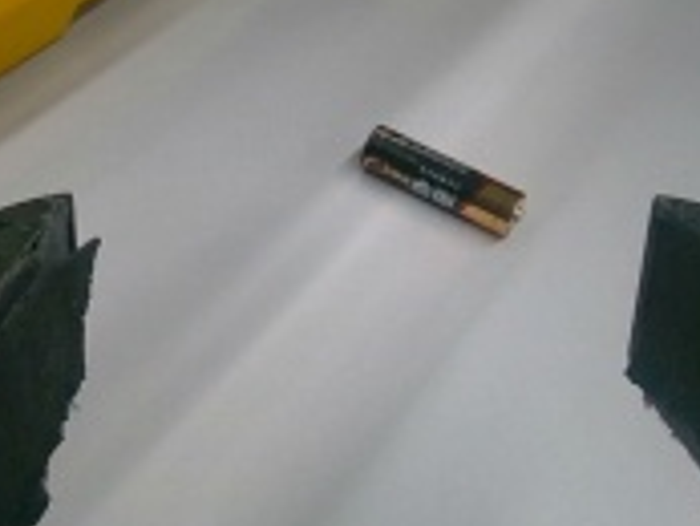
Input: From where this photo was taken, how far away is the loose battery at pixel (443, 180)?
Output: 0.263 meters.
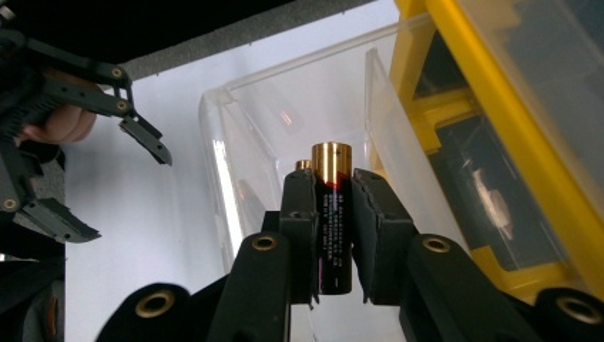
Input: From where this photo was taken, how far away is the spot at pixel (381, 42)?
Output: 0.132 meters.
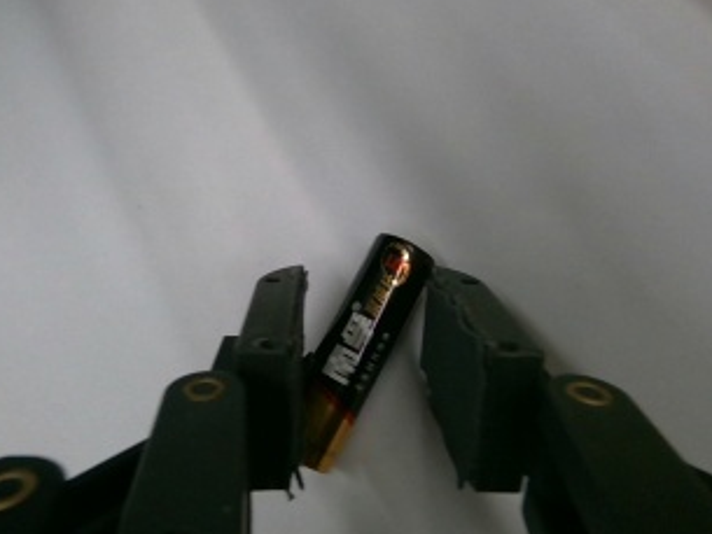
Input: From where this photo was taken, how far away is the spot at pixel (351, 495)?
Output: 0.106 meters.
